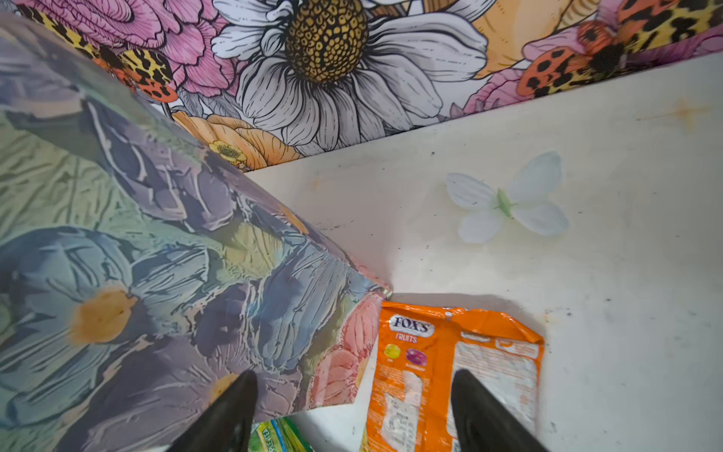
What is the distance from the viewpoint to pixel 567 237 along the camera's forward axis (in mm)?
217

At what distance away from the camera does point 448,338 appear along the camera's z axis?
0.698 ft

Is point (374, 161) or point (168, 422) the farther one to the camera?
point (374, 161)

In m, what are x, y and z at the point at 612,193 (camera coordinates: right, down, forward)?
(0.218, -0.034, 0.214)

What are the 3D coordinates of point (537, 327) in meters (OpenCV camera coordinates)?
(0.148, 0.069, 0.205)

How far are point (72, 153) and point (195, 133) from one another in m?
0.410

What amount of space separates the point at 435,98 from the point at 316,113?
0.516 ft

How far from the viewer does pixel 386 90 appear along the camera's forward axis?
0.306 meters

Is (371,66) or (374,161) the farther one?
(374,161)

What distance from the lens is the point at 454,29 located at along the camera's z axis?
0.790 feet

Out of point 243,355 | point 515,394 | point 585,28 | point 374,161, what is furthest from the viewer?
point 374,161

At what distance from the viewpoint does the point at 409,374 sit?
0.209m

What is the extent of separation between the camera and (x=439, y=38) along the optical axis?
0.818 feet

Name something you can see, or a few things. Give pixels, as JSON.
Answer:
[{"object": "orange packet", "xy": [450, 371]}]

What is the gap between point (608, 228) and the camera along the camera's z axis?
20.6cm

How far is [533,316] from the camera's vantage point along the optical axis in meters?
0.209

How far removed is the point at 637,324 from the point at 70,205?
1.032 ft

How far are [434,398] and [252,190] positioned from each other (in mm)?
191
